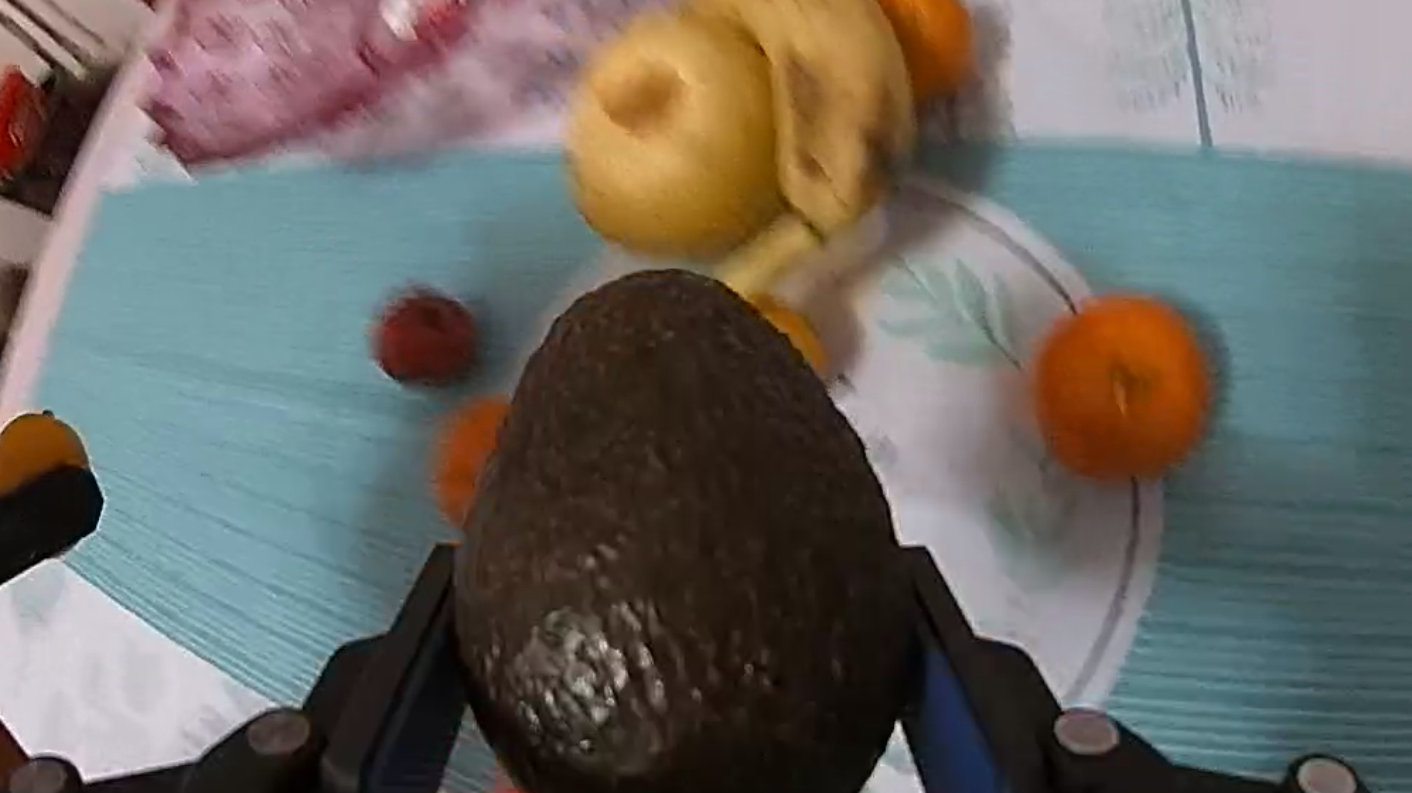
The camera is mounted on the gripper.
Q1. Is the sign of range_to(the avocado at <679, 566>) minus range_to(the small red fruit at <429, 337>) negative or positive?
A1. negative

Q2. Suppose the image is a map with north at the top. Is the banana at <829, 43> north of the avocado at <679, 566>?
A2. yes

Q3. Pushing the banana at <829, 43> away from the small red fruit at <429, 337>: left or right, camera view?
A3. right

Q4. To correct an aim that landed on the banana at <829, 43> when the small red fruit at <429, 337> was the target, which way in the image should it move, right or left?
A4. left

